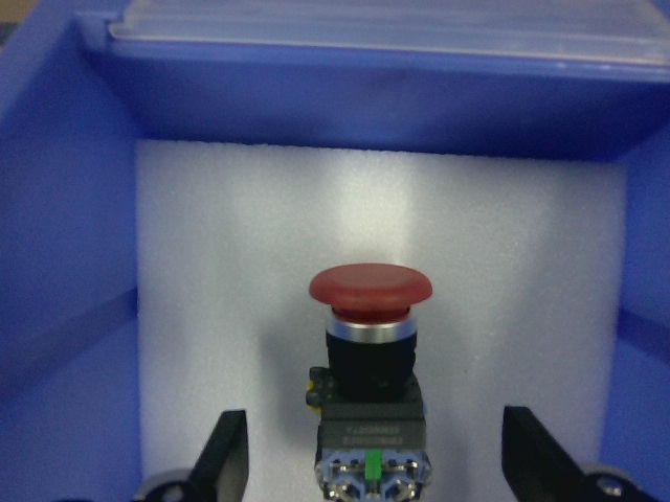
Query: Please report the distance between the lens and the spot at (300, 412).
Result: It's 0.185 m away.
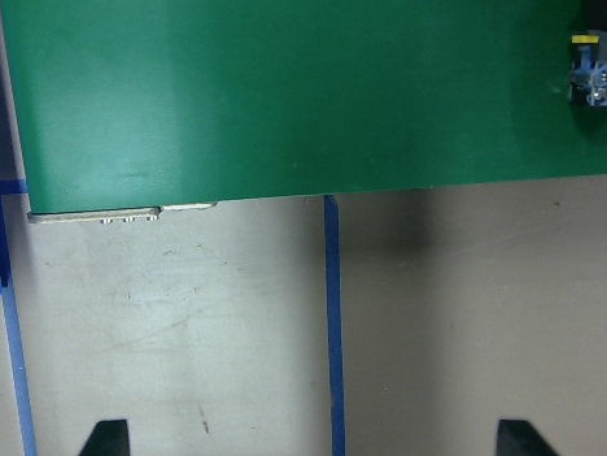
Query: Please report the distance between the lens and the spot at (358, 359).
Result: It's 0.460 m away.
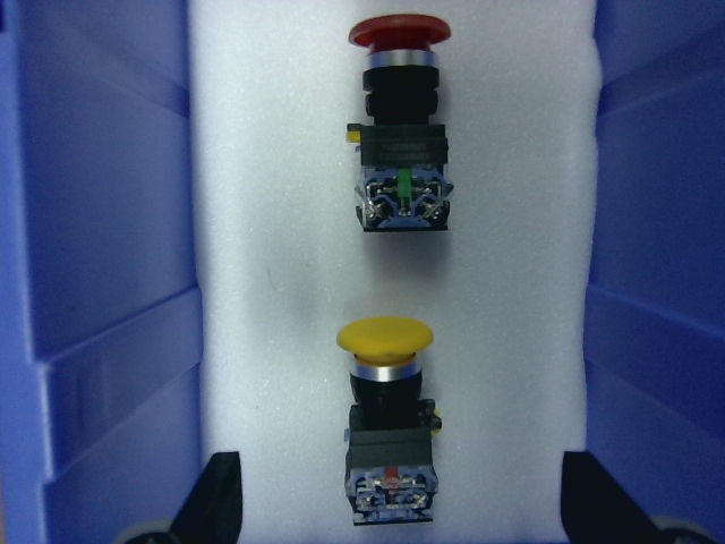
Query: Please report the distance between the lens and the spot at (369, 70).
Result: It's 0.192 m away.
